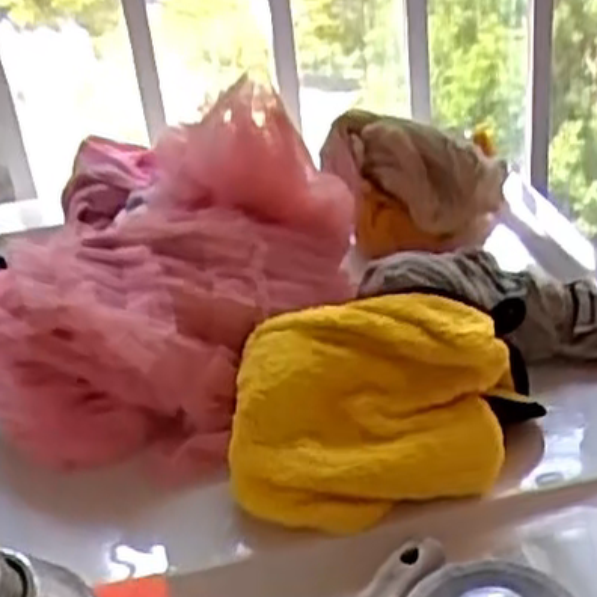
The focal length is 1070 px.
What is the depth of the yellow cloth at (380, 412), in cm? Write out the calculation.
Opposite edges: (236, 404), (534, 404)
Physical size ≈ 15.5 cm
Size in pixels = 534 - 236 = 298 px
Distance from the camera = focal length * physical size / size in pixels = 1070 * 15.5 / 298 = 55.7 cm
